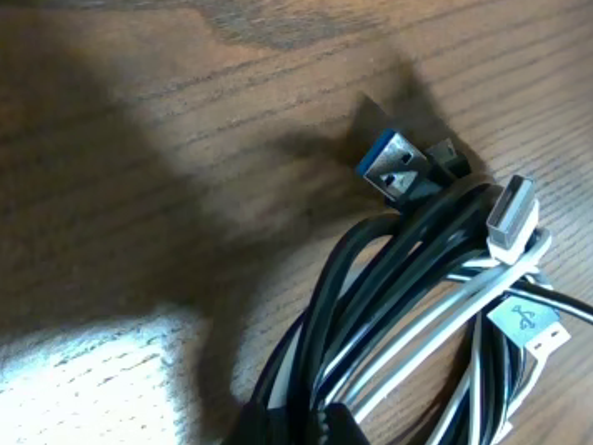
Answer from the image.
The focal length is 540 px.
| the point at column 222, row 242 camera depth (cm) | 11 |
| depth reading for the point at column 184, row 435 (cm) | 12 |
| deeper of the point at column 358, row 145 and the point at column 448, row 444 | point at column 448, row 444 |
| the point at column 338, row 89 distance to camera (cm) | 12 |
| measured depth of the point at column 432, row 102 (cm) | 14 |
